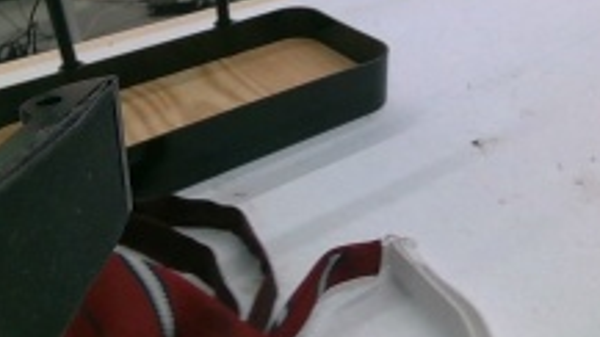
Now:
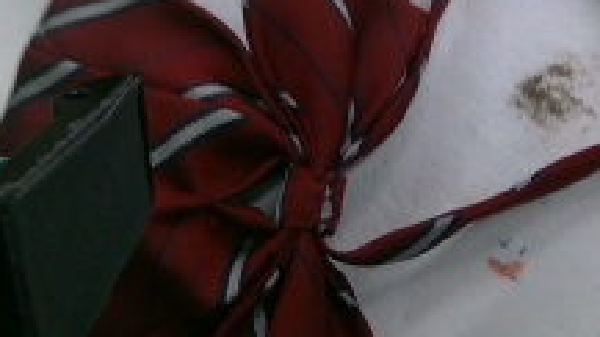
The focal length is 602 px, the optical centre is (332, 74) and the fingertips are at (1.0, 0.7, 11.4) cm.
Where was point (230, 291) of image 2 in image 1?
out of view
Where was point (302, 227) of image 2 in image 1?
out of view
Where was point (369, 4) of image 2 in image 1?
[203, 321]
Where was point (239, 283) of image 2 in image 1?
out of view
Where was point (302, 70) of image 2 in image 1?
out of view
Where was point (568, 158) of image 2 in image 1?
out of view
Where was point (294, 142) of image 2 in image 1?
out of view
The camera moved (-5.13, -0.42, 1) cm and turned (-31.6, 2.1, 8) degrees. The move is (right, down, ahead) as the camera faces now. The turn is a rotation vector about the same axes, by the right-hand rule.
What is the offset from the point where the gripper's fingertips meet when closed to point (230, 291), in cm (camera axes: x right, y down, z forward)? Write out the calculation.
Same point in image 1: out of view, so can't triangulate
Depth: about 14.1 cm
Right of the camera = (x - centre x) * depth / focal length = (230 - 332) * 14.1 / 602 = -2.4 cm
Down from the camera = (y - centre y) * depth / focal length = (291 - 74) * 14.1 / 602 = 5.1 cm
From the fingertips = (right, down, depth) - fingertips = (-2.4, 5.1, 14.1) - (1.0, 0.7, 11.4) = (-3.4, 4.4, 2.7) cm
Between the fingers? no
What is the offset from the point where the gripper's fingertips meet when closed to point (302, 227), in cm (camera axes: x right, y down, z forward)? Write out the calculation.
Same point in image 1: out of view, so can't triangulate
Depth: about 14.5 cm
Right of the camera = (x - centre x) * depth / focal length = (302 - 332) * 14.5 / 602 = -0.7 cm
Down from the camera = (y - centre y) * depth / focal length = (227 - 74) * 14.5 / 602 = 3.7 cm
From the fingertips = (right, down, depth) - fingertips = (-0.7, 3.7, 14.5) - (1.0, 0.7, 11.4) = (-1.7, 3.0, 3.1) cm
Between the fingers? no
